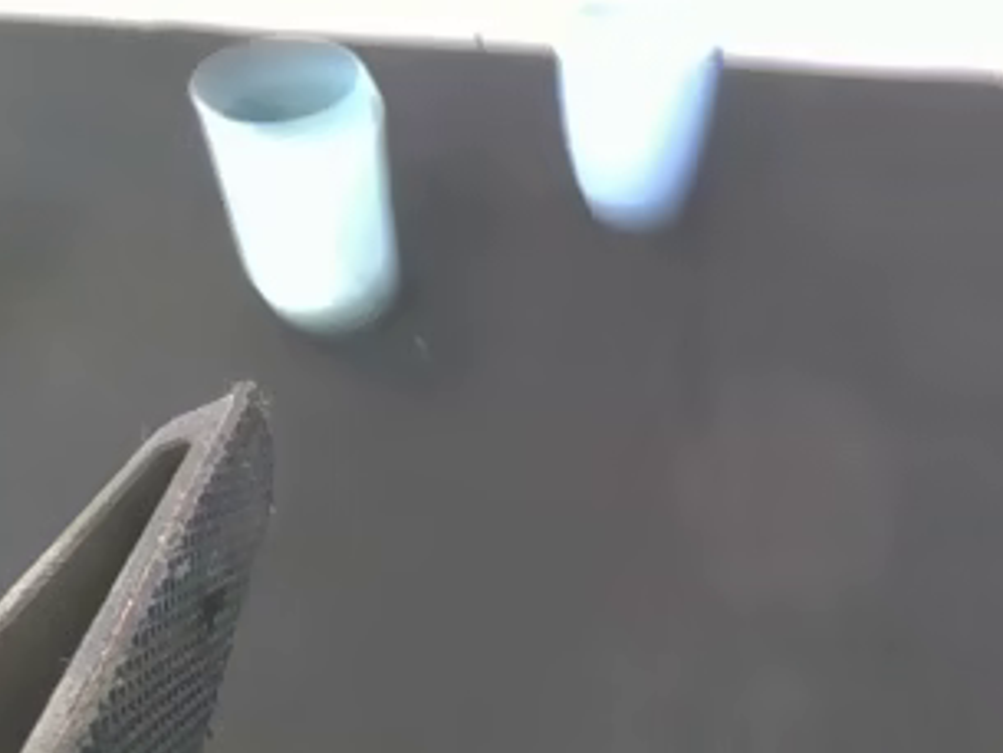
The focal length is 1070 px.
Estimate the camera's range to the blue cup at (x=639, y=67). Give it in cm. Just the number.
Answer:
48.7
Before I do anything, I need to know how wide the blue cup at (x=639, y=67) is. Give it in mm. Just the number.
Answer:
71
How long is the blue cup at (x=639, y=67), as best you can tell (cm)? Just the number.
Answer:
10.5
